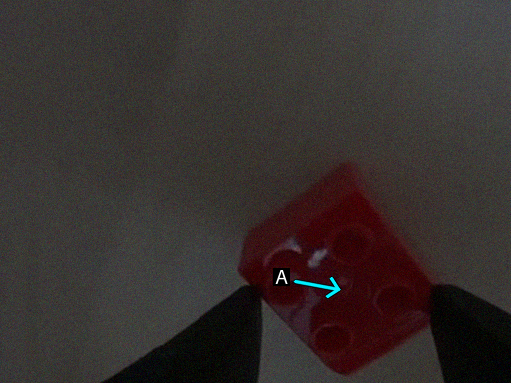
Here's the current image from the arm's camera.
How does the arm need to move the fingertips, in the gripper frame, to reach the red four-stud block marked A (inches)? 0.1 left, 0.3 up and 0.3 back
